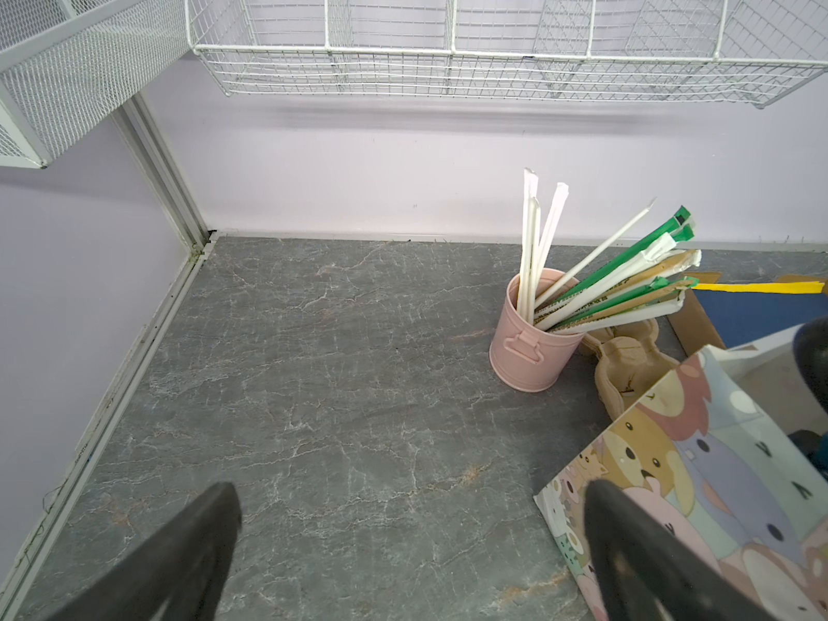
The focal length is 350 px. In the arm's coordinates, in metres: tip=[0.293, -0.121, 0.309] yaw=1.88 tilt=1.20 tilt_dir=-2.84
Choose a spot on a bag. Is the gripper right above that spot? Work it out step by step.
Bag: at (707, 484)
Where the gripper would land: (393, 601)
Offset right in the picture ~ 0.153 m
Offset up in the picture ~ 0.027 m
Picture right, in the arm's axes = (cos(yaw), sin(yaw)) = (cos(1.88), sin(1.88)) = (-0.304, 0.953)
Picture up, in the arm's axes = (-sin(yaw), cos(yaw)) = (-0.953, -0.304)
Move = offset right * picture right + offset up * picture up = 0.153 * (-0.304, 0.953) + 0.027 * (-0.953, -0.304) = (-0.072, 0.138) m
Goal = tip + move = (0.293, -0.121) + (-0.072, 0.138) = (0.221, 0.017) m
Length of the move = sqrt((-0.072)**2 + 0.138**2) = 0.156 m
Lined up (within 0.02 m)? 0.156 >= 0.02, so no
